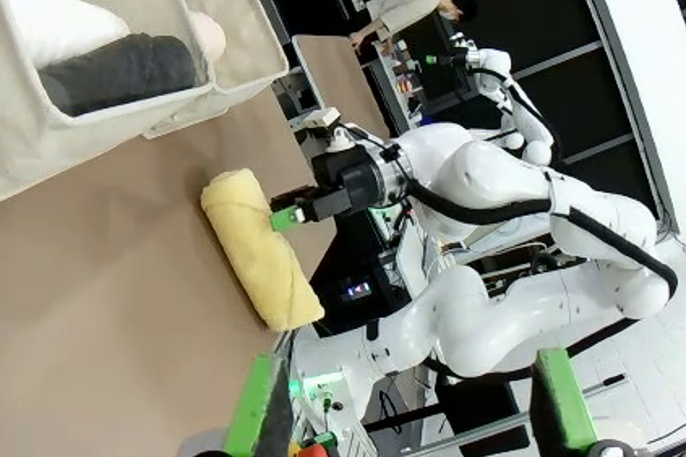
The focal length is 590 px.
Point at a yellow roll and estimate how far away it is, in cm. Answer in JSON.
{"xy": [234, 203], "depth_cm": 69.4}
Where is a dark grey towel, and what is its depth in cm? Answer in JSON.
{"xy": [133, 68], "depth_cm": 46.0}
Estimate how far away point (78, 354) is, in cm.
41.9
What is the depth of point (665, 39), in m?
3.828
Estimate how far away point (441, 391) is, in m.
2.430
